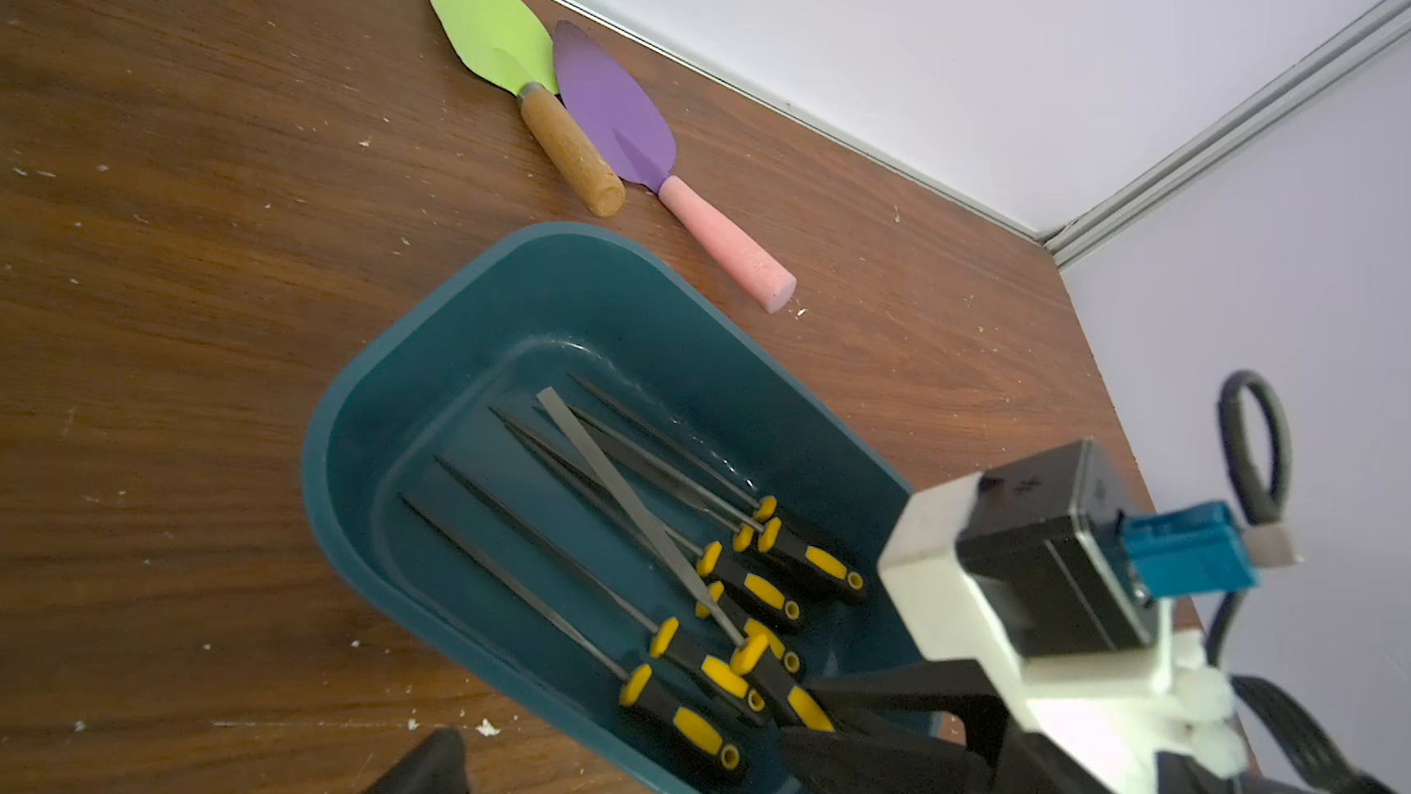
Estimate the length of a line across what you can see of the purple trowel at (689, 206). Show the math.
Physical size: about 21.3 cm
Edges: (553, 37), (774, 311)
Apparent size = sqrt((774 - 553)^2 + (311 - 37)^2) = 352 px
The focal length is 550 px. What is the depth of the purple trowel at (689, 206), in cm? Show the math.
Distance from the camera = focal length * physical size / apparent size = 550 * 21.3 / 352 = 33.3 cm
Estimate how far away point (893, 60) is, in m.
0.48
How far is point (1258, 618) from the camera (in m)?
0.51
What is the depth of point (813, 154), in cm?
47.9
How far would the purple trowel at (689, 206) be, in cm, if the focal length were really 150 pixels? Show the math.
Distance from the camera = focal length * physical size / apparent size = 150 * 21.3 / 352 = 9.1 cm
